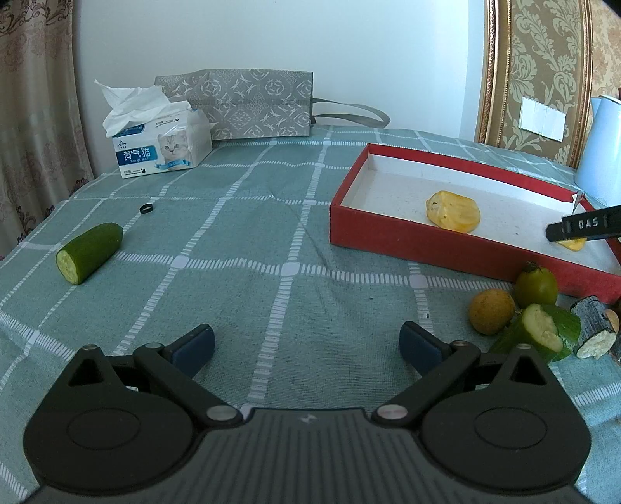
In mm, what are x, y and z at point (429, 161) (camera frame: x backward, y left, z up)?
(-333, -153, 123)

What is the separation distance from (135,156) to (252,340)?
35.4 cm

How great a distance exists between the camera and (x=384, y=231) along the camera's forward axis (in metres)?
0.204

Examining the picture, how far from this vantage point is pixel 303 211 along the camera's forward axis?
0.886ft

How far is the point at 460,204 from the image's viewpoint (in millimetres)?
227

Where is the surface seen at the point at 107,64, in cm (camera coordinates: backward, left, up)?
(-62.1, 66.2, 64.2)

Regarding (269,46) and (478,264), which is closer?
(478,264)

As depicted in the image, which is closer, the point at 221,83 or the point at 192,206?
the point at 192,206

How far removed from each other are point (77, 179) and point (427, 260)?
3.733ft

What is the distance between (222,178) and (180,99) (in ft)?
0.718

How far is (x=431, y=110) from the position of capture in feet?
2.199

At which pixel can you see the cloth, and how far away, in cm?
(241, 248), 22.4 cm

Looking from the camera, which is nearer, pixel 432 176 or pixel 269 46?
pixel 432 176

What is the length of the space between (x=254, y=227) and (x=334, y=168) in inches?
6.49

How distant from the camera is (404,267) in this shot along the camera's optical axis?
20.7 centimetres

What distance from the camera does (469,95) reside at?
0.599m

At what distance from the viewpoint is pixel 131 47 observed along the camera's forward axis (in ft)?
1.952

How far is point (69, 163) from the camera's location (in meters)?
0.717
